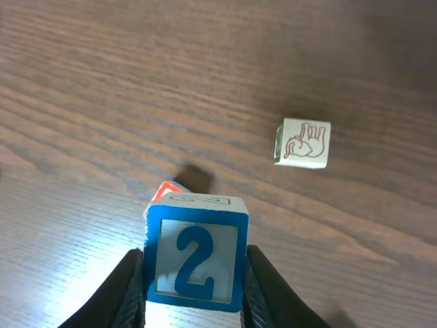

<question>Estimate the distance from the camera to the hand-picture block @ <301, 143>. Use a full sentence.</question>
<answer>The hand-picture block @ <301, 143> has a depth from the camera of 7.9 inches.</answer>
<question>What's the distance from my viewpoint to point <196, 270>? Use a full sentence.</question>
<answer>Relative to the camera, point <196, 270> sits at a depth of 3.2 inches.</answer>
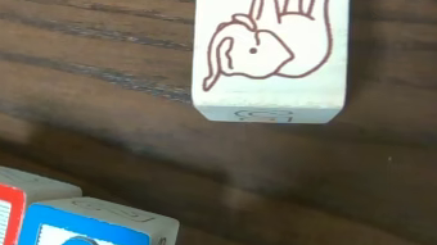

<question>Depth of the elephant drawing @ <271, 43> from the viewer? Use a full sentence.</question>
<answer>In this image, the depth of the elephant drawing @ <271, 43> is roughly 3.4 inches.</answer>
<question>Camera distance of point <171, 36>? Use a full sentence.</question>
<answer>The scene depth at point <171, 36> is 4.7 inches.</answer>
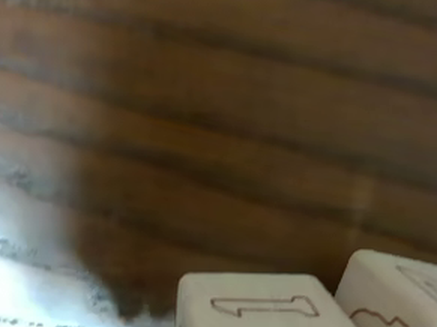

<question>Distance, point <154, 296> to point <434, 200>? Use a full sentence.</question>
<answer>Measured point to point, point <154, 296> and point <434, 200> are 2.4 inches apart.</answer>
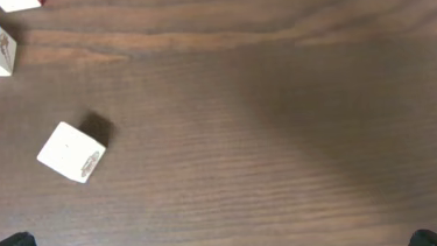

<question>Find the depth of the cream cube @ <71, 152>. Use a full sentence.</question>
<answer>The cream cube @ <71, 152> has a depth from the camera of 10.1 inches.</answer>
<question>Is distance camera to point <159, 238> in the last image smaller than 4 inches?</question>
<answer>nope</answer>
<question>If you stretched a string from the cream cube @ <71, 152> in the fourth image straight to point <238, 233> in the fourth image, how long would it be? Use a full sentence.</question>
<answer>Measured point to point, the cream cube @ <71, 152> in the fourth image and point <238, 233> in the fourth image are 5.1 inches apart.</answer>
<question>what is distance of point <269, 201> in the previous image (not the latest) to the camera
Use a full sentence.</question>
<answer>The distance from the camera to point <269, 201> in the previous image (not the latest) comes out to 4.0 inches.</answer>
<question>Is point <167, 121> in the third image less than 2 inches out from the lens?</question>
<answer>nope</answer>
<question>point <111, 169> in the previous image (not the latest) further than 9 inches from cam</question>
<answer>nope</answer>
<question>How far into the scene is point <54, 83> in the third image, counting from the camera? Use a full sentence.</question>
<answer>Point <54, 83> in the third image appears at a camera distance of 3.5 inches.</answer>
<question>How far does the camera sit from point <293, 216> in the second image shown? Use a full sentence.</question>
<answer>Point <293, 216> in the second image shown lies at roughly 4.3 inches from the camera.</answer>
